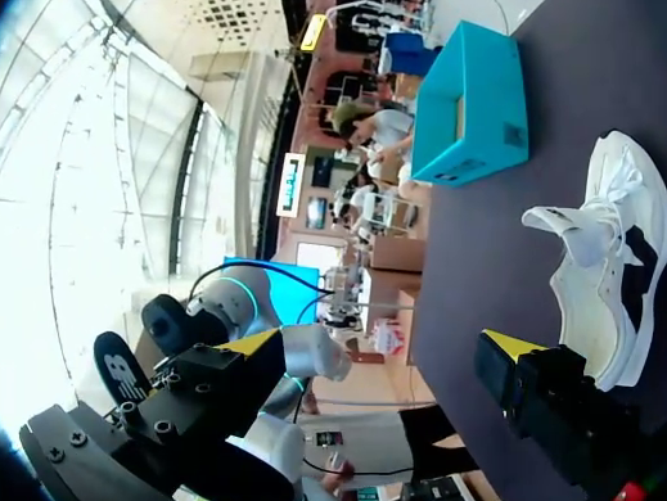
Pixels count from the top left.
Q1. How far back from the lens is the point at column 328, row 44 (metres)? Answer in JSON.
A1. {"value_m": 5.31}

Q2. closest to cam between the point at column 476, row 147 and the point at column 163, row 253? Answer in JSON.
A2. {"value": "point at column 476, row 147"}

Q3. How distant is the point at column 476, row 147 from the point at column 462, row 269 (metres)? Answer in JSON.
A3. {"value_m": 0.36}

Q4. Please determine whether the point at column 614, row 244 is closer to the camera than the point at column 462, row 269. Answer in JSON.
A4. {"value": true}

